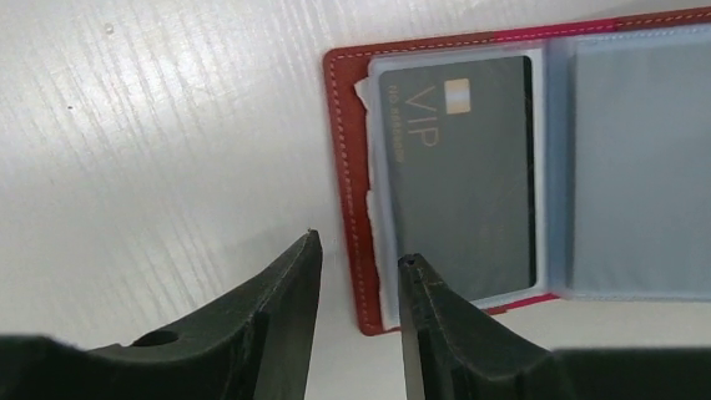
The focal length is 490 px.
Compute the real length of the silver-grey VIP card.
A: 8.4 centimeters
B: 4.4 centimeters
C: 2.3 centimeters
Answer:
A
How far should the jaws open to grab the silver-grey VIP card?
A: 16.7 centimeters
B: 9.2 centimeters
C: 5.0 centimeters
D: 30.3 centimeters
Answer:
C
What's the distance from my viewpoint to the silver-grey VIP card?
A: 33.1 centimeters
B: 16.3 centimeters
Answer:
B
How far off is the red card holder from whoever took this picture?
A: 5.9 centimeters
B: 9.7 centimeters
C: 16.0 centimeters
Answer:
C
